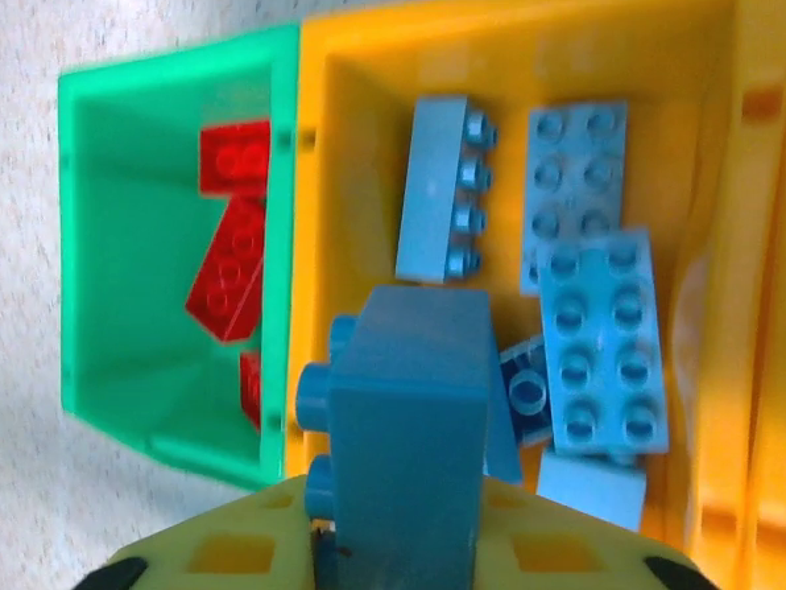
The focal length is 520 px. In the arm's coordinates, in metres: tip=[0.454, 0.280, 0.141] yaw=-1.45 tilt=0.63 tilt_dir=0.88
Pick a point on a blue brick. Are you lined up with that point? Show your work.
Blue brick: pixel (576, 140)
Spot straight below the gripper: (511, 407)
Gap right in the picture ~ 0.020 m
Gap up in the picture ~ 0.089 m
Picture right, in the arm's axes = (cos(yaw), sin(yaw)) = (cos(-1.45), sin(-1.45)) = (0.121, -0.993)
Picture up, in the arm's axes = (-sin(yaw), cos(yaw)) = (0.993, 0.121)
Move = gap right * picture right + gap up * picture up = 0.020 * (0.121, -0.993) + 0.089 * (0.993, 0.121) = (0.091, -0.009) m
Target = tip + move = (0.454, 0.280) + (0.091, -0.009) = (0.545, 0.271) m
Distance to move = sqrt(0.091**2 + (-0.009)**2) = 0.091 m
Lined up (within 0.02 m)? 0.091 >= 0.02, so no
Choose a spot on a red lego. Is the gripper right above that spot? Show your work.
Red lego: pixel (226, 297)
Spot straight below the gripper: (511, 407)
Gap right in the picture ~ -0.138 m
Gap up in the picture ~ 0.039 m
Picture right, in the arm's axes = (cos(yaw), sin(yaw)) = (cos(-1.45), sin(-1.45)) = (0.121, -0.993)
Picture up, in the arm's axes = (-sin(yaw), cos(yaw)) = (0.993, 0.121)
Move = gap right * picture right + gap up * picture up = -0.138 * (0.121, -0.993) + 0.039 * (0.993, 0.121) = (0.022, 0.142) m
Target = tip + move = (0.454, 0.280) + (0.022, 0.142) = (0.476, 0.422) m
Distance to move = sqrt(0.022**2 + 0.142**2) = 0.144 m
Lined up (within 0.02 m)? 0.144 >= 0.02, so no
